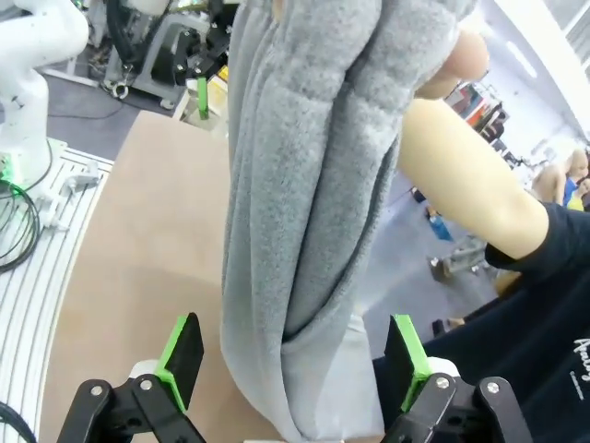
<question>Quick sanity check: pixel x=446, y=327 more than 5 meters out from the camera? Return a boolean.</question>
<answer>false</answer>
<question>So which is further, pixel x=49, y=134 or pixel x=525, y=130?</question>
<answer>pixel x=525, y=130</answer>
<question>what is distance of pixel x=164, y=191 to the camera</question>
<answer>0.66 meters</answer>
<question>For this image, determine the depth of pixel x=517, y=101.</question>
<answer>5.34 meters</answer>
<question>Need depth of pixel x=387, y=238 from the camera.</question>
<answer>2.71 meters</answer>
